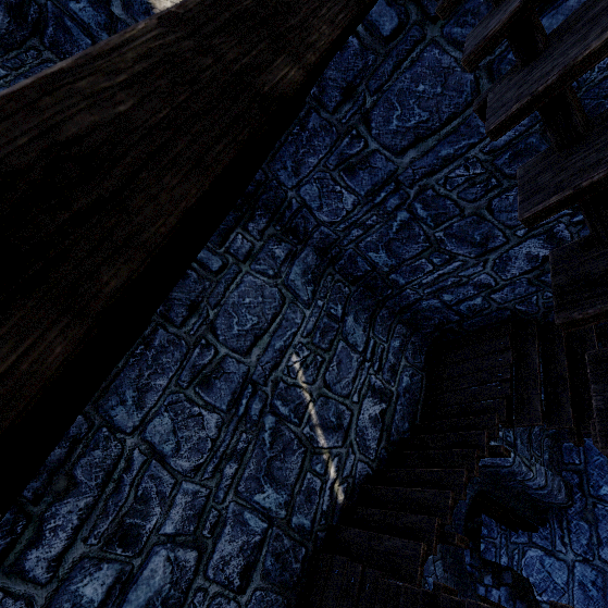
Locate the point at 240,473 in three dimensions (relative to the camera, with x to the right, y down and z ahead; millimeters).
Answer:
(-774, 2093, 4239)

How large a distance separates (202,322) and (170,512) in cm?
223

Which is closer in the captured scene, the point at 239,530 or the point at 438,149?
the point at 239,530

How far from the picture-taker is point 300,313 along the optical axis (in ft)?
18.5

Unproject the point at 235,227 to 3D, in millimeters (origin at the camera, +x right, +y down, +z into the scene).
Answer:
(-1075, -1193, 5563)

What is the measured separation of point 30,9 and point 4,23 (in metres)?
0.38

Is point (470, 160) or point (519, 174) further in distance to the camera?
point (470, 160)

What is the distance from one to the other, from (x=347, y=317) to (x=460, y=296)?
6.55 ft

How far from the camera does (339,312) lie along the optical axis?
610 centimetres

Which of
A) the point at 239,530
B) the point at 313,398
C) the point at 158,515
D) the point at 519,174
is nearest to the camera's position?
the point at 519,174

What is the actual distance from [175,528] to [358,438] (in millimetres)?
2786

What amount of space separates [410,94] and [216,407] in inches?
171

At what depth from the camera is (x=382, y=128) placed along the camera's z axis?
436cm

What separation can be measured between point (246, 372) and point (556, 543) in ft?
26.5

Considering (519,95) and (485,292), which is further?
(485,292)

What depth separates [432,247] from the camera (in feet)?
17.8

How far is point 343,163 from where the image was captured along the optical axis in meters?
4.89

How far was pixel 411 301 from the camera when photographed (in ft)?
21.4

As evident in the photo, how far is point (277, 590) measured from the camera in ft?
13.0

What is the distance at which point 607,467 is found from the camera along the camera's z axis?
7389mm

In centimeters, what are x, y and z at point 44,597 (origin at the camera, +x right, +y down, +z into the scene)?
(-226, 256, 301)

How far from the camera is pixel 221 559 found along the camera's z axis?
149 inches

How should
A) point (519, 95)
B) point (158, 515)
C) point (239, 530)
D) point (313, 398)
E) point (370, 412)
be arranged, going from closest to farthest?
1. point (519, 95)
2. point (158, 515)
3. point (239, 530)
4. point (313, 398)
5. point (370, 412)
